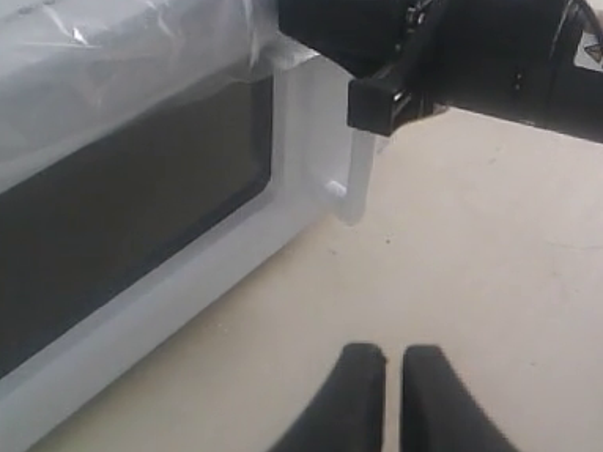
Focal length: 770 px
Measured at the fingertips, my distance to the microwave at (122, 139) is 26.1 cm.
